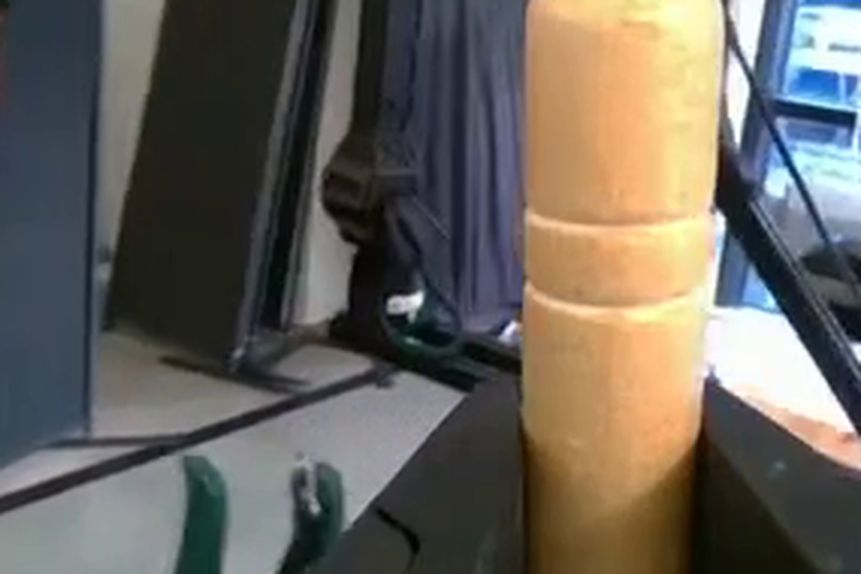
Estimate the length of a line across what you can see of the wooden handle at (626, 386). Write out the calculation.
Real size ≈ 1.6 cm
Edge pixels: (522, 381), (700, 390)
Size in pixels = √((700 − 522)² + (390 − 381)²) = 178 px
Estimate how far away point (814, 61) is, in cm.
353.9
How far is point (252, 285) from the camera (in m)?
2.765
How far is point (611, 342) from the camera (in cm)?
8.6
